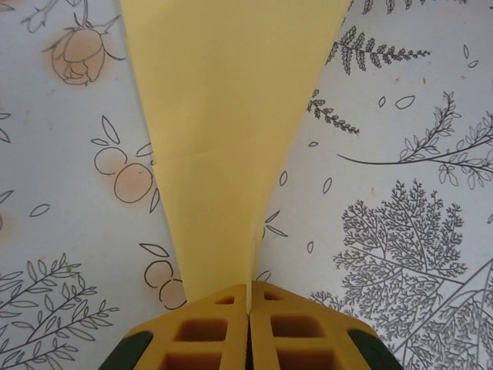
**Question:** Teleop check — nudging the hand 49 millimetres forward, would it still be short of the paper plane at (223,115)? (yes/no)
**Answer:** no

